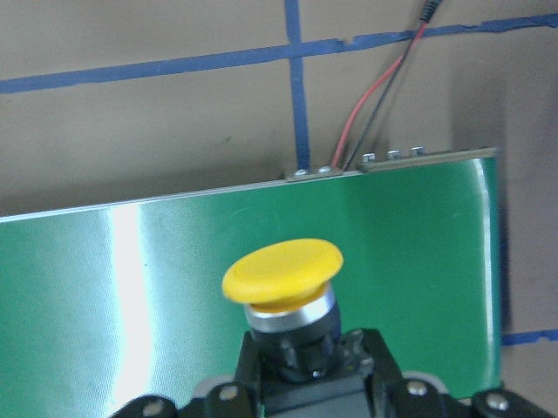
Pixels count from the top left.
In this image, the depth of the spot at (390, 323) is roughly 25.3 cm.
The distance from the camera to the spot at (405, 198) exceeds that to the spot at (257, 351) by 9.8 cm.
Measured in 3D, the distance from the spot at (405, 198) to the spot at (489, 267) is 6.8 cm.
The straight-line distance between the spot at (246, 345) and the spot at (390, 323) is 13.6 cm.
The distance between the camera and the spot at (246, 345) comes out to 14.6 cm.
From the lens, the spot at (270, 205) is about 24.1 cm away.
